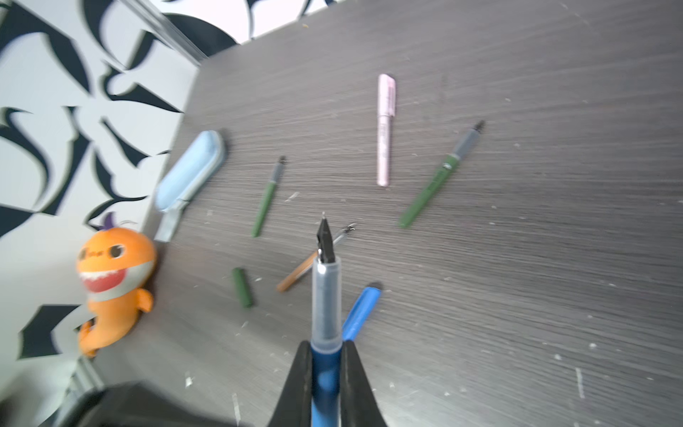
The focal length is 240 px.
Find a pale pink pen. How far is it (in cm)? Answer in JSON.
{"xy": [387, 83], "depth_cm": 29.9}
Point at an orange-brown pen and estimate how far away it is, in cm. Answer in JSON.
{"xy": [342, 236], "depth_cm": 28.3}
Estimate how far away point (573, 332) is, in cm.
16.9
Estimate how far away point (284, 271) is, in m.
0.316
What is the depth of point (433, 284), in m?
0.222
